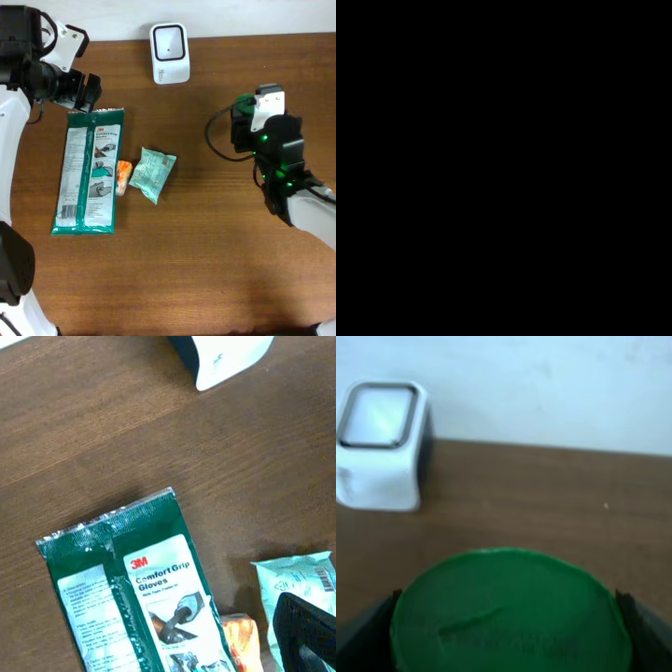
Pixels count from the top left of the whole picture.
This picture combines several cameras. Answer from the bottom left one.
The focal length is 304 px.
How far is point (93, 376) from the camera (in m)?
0.33
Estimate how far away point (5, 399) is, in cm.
32.8
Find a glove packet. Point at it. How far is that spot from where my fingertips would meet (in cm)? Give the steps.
Where the fingertips would meet: at (123, 612), depth ≈ 9.5 cm
Glove packet: at (148, 583), depth ≈ 27.2 cm
Ahead = object depth - fingertip depth = 27.2 - 9.5 = 17.7 cm
Right of the fingertips ≈ 2.1 cm
Down from the fingertips ≈ 3.7 cm
Distance = sqrt(ahead^2 + right^2 + down^2) = sqrt(17.7^2 + 2.1^2 + 3.7^2) = 18.2 cm
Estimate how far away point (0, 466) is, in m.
0.32
